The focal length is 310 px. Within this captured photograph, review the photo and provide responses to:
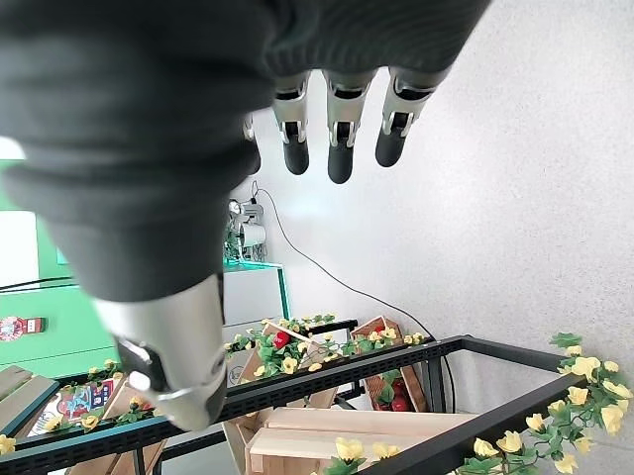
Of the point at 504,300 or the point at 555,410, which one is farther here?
the point at 504,300

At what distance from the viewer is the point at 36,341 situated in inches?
65.46

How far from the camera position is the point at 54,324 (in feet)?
5.617

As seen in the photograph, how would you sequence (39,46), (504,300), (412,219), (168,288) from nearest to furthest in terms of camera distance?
(39,46)
(168,288)
(504,300)
(412,219)

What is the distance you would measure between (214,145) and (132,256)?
2.9cm

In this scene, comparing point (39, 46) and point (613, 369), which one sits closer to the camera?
point (39, 46)

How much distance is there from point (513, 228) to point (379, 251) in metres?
0.506

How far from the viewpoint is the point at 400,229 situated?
1079 millimetres

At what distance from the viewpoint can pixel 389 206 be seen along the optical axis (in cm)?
112.7

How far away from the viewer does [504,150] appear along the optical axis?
28.96 inches

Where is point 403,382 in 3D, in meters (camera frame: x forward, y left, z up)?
(1.043, -0.338, -0.433)

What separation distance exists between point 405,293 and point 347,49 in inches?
42.47

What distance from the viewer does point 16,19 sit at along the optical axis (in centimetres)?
4.4

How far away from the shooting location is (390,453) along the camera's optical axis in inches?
14.98

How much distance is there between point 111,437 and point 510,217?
889mm

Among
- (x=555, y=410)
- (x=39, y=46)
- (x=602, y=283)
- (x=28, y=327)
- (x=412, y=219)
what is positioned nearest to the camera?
(x=39, y=46)

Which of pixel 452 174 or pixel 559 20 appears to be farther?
pixel 452 174

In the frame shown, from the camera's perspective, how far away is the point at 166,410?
99 millimetres

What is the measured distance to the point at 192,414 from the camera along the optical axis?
107 millimetres

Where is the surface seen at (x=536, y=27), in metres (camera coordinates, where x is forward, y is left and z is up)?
(0.653, -0.495, 0.477)

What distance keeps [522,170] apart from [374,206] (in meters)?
0.553

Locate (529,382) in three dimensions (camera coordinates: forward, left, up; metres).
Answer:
(0.717, -0.521, -0.298)

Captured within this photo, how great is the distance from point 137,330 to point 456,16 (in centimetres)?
10.3
